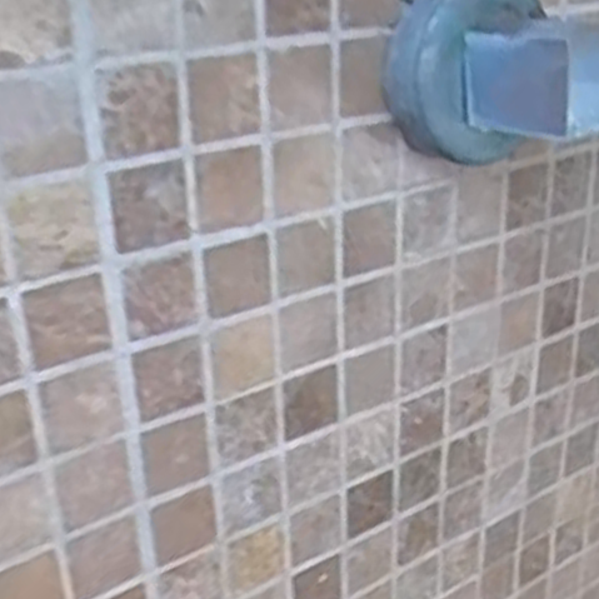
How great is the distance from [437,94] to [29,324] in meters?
0.146

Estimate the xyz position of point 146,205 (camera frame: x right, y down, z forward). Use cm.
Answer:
(-4.4, -2.7, 29.9)

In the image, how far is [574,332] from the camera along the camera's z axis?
450 millimetres

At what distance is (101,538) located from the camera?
322mm

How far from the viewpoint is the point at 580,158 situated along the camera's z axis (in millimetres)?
413

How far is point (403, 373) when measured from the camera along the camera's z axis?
0.388 m

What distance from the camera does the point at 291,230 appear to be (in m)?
0.333

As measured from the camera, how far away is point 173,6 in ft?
0.935

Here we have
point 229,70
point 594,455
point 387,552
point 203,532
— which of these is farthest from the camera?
point 594,455

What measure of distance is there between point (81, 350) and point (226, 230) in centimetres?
5.9

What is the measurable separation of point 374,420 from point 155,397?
0.101 metres

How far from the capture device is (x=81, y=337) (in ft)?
0.974

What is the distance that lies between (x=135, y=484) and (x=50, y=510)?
0.029 m

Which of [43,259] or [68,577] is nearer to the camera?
[43,259]

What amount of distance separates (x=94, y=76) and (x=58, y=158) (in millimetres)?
24

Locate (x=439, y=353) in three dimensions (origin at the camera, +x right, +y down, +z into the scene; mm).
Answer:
(56, 22, 397)

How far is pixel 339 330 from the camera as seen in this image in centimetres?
36.0

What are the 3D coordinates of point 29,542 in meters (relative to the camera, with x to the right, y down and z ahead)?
(-0.082, 0.074, 0.305)

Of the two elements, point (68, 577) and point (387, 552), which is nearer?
point (68, 577)

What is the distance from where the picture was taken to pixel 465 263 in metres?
0.389

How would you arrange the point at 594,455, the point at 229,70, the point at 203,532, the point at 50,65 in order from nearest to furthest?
the point at 50,65 → the point at 229,70 → the point at 203,532 → the point at 594,455

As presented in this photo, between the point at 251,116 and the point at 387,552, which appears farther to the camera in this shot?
the point at 387,552

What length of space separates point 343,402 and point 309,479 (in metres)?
0.032
